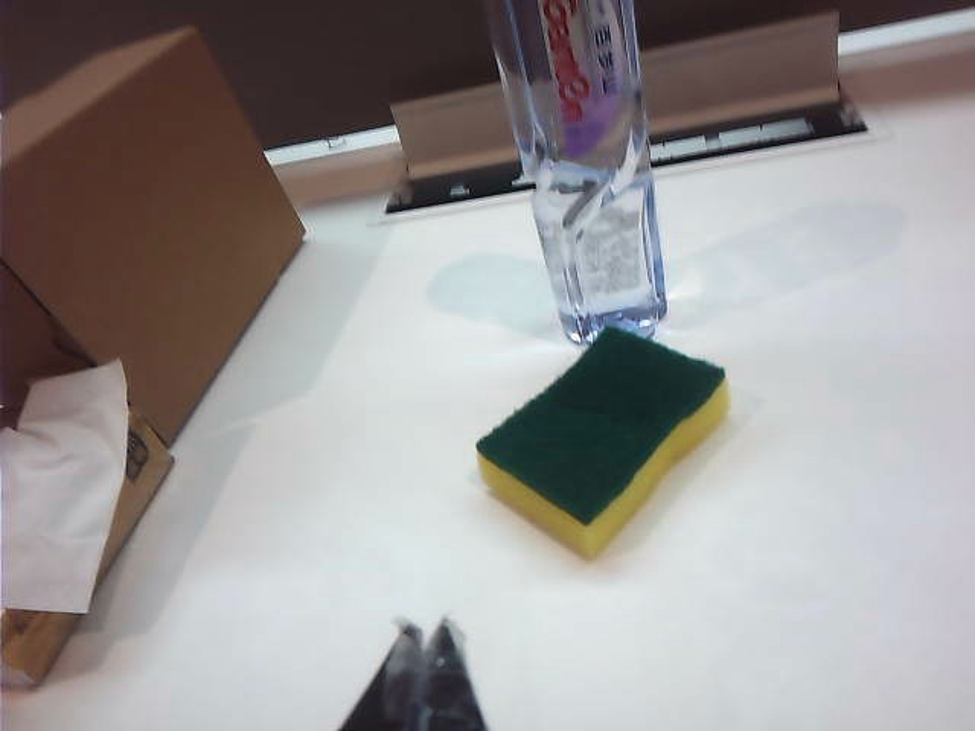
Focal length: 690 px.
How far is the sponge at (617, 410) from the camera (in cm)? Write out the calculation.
Real size ≈ 10.6 cm
Edges: (523, 513), (674, 350)
Size in the image = √((674 - 523)² + (513 - 350)²) = 222 px
Depth = focal length × real size / size in the image = 690 × 10.6 / 222 = 32.9 cm
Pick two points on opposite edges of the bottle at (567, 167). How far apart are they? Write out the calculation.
Real size ≈ 6.0 cm
Edges: (523, 173), (648, 158)
Size in the image = √((648 - 523)² + (173 - 158)²) = 126 px
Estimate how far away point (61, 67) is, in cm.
66.2
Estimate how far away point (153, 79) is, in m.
0.430
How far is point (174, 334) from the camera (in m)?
0.429
